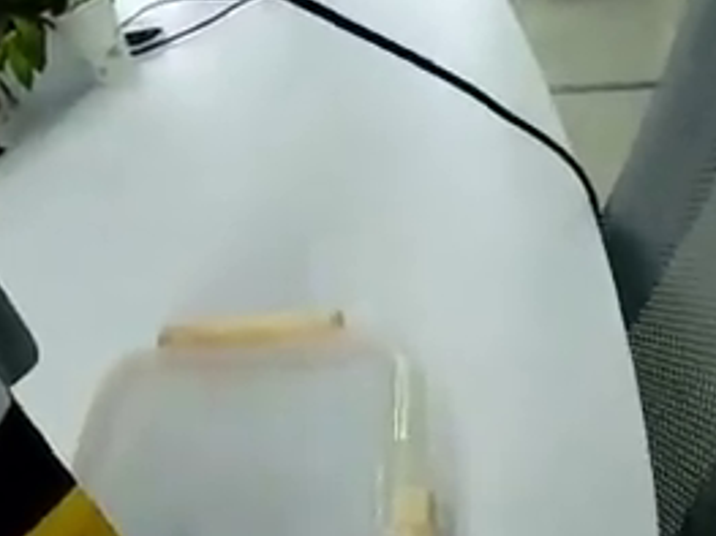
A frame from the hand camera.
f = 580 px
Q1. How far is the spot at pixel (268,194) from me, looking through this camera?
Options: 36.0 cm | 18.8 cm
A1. 36.0 cm

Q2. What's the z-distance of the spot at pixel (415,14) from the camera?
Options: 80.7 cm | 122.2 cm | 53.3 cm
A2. 53.3 cm

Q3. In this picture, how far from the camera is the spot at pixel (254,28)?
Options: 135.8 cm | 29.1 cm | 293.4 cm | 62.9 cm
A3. 62.9 cm

